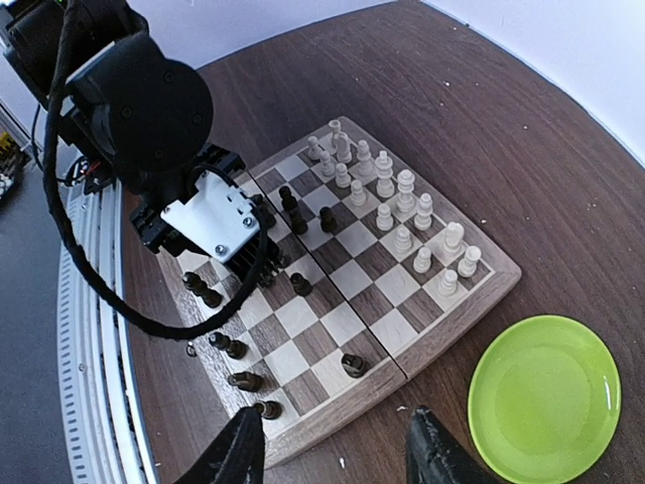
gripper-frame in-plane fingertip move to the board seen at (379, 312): 4.2 centimetres to the right and 8.3 centimetres down.
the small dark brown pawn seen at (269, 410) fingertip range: 17.1 centimetres.
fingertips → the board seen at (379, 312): 19.6 centimetres.
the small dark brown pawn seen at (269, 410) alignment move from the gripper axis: 4.6 centimetres to the left and 12.8 centimetres down.
